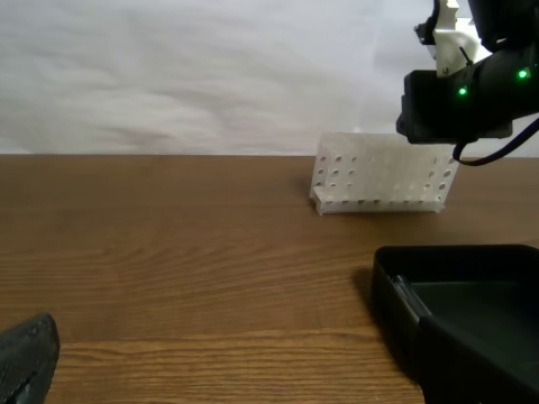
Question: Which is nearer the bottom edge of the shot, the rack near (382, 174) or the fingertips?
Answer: The fingertips.

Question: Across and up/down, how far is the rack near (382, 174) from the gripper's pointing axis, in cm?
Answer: right: 18.1 / down: 10.0

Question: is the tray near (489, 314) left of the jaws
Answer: No.

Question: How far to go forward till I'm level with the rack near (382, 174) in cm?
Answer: 37.0

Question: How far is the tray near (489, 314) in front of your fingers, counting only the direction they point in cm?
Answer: 19.0

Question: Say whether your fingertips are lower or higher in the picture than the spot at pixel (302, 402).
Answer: Higher.

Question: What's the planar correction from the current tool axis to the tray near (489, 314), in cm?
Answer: right: 23.3 / down: 16.8

